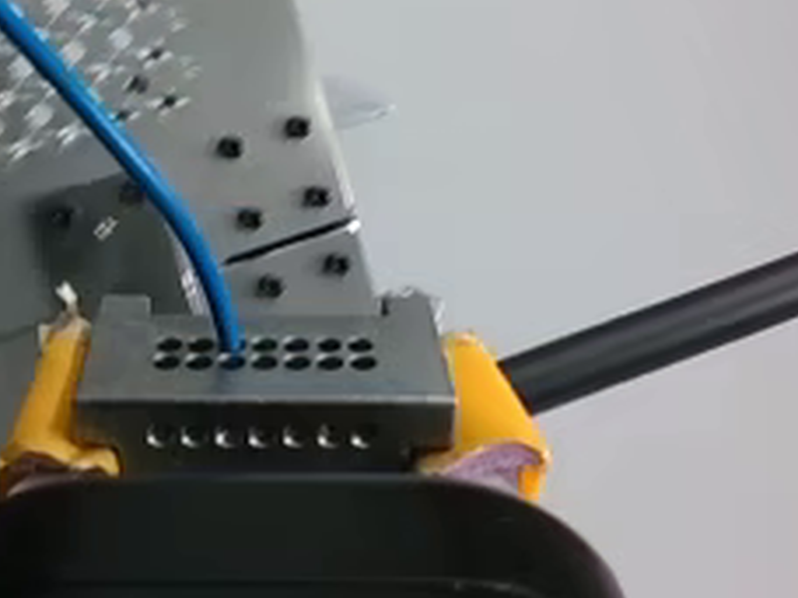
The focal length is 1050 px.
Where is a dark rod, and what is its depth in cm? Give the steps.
Position in the image: (764, 292)
Opposite edges: (743, 274), (762, 326)
Apparent span = sqrt((762 - 743)^2 + (326 - 274)^2) = 55 px
Physical span ≈ 2.6 cm
Distance = focal length * physical span / apparent span = 1050 * 2.6 / 55 = 49.6 cm
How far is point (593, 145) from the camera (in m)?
0.493
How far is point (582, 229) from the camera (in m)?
0.498
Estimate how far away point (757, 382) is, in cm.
51.3
